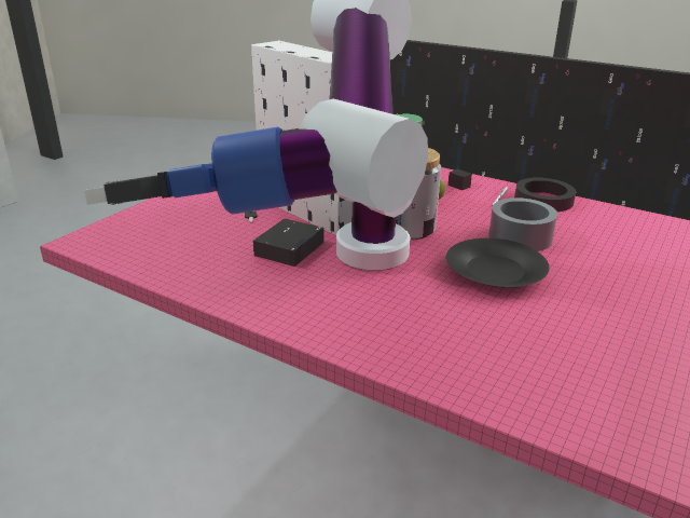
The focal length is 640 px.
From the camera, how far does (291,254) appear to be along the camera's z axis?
938mm

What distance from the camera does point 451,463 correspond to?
5.588 ft

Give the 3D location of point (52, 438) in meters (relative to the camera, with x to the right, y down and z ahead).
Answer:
(-0.810, 0.497, 1.767)

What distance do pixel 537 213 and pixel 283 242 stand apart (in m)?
0.42

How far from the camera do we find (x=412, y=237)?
1021mm

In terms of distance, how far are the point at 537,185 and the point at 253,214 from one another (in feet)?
1.75

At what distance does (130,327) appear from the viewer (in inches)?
88.13

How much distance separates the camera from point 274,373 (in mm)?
2024

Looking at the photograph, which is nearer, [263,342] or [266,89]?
[263,342]

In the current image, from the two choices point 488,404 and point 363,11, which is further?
point 363,11

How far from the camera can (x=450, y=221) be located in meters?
1.09

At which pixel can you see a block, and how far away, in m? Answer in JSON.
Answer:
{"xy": [459, 179], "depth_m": 1.208}

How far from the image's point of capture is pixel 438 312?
0.84 metres

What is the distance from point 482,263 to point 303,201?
31.7 cm

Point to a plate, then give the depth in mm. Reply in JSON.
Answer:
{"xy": [497, 262], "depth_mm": 956}

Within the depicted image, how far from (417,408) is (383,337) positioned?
0.12 m

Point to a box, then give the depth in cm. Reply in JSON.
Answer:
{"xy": [288, 242], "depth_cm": 95.6}

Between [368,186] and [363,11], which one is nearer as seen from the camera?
[368,186]

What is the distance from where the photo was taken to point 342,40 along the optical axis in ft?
2.31

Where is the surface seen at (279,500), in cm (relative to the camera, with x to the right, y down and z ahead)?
(-16.3, 60.1, 159.1)
